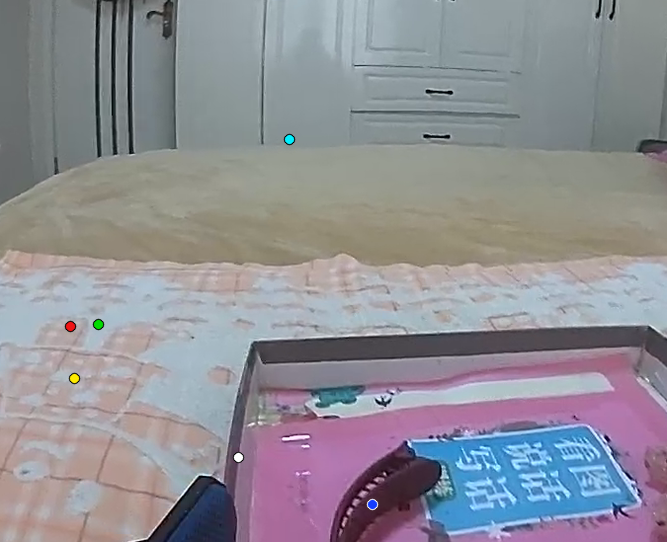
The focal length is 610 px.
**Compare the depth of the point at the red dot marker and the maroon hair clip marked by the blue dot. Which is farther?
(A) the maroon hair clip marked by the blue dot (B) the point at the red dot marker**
B

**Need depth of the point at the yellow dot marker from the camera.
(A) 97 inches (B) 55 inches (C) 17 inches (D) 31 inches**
C

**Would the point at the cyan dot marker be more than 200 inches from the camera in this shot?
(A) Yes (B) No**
B

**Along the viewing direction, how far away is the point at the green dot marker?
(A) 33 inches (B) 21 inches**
B

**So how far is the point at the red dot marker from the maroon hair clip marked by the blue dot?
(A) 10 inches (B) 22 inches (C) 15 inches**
C

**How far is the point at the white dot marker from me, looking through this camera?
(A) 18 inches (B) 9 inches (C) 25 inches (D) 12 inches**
D

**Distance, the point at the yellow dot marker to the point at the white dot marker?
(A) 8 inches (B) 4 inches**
A

